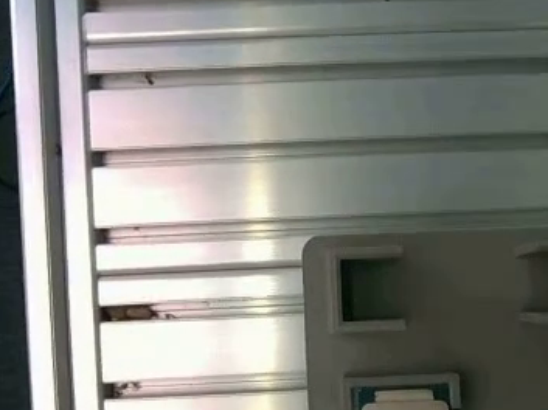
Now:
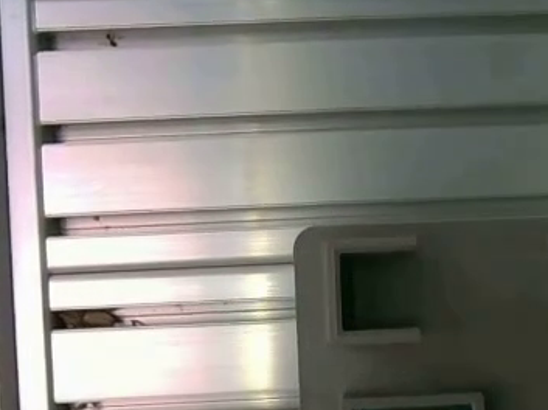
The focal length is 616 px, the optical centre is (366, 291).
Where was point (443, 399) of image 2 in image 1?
[425, 378]
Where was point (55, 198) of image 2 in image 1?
[102, 212]
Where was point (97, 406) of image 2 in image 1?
[136, 385]
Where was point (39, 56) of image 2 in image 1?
[90, 94]
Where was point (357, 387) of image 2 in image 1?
[355, 369]
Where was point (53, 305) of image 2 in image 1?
[101, 301]
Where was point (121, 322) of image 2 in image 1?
[157, 315]
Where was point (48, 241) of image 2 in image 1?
[98, 248]
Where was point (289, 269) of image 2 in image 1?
[298, 271]
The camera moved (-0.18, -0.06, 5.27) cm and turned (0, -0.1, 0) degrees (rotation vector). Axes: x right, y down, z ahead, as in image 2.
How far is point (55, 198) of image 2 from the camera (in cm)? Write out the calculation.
In image 1: (102, 212)
Lens distortion: small
Without the rotation = (102, 212) rotated by (0, 0.1, 0) degrees = (103, 212)
Shift in x = 103 − 55 = 48 px
Pixels from centre = 103 − 366 = -263 px
Depth = (focal length × move right − pixels from centre × move ahead) / shift = (616 × (-0.18) − (-263) × 5.27) / 48 = (-110.88 − (-1386.01)) / 48 = 1275.13 / 48 = 26.6 cm
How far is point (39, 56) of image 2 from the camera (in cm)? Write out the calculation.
In image 1: (90, 94)
Lens distortion: small
Without the rotation = (90, 94) rotated by (0, 0.1, 0) degrees = (91, 94)
Shift in x = 91 − 39 = 52 px
Pixels from centre = 91 − 366 = -275 px
Depth = (focal length × move right − pixels from centre × move ahead) / shift = (616 × (-0.18) − (-275) × 5.27) / 52 = (-110.88 − (-1449.25)) / 52 = 1338.37 / 52 = 25.7 cm
